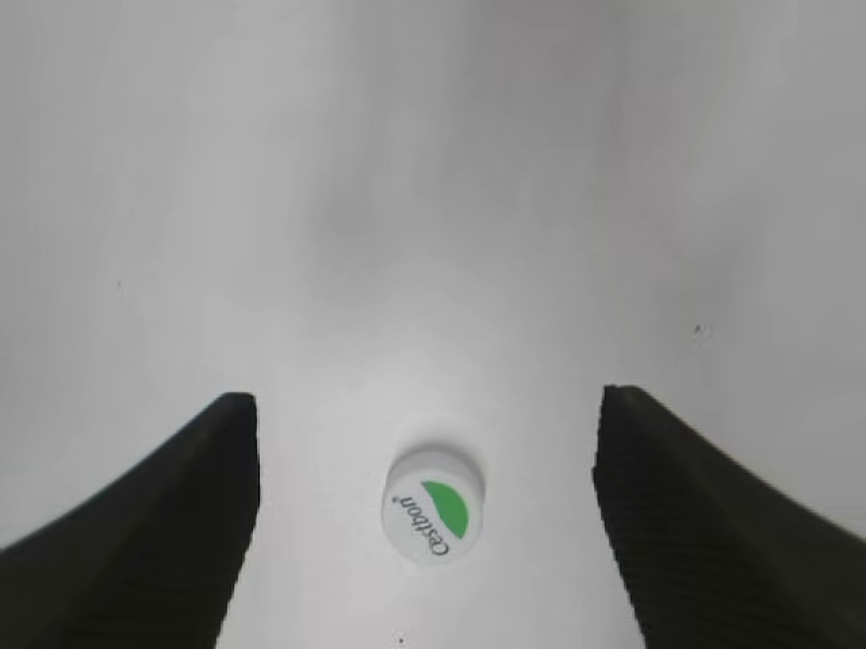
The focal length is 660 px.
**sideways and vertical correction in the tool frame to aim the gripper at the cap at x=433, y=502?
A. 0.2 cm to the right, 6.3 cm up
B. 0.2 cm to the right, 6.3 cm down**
B. 0.2 cm to the right, 6.3 cm down

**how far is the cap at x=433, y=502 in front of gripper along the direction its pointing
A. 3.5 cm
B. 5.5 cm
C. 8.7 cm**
B. 5.5 cm

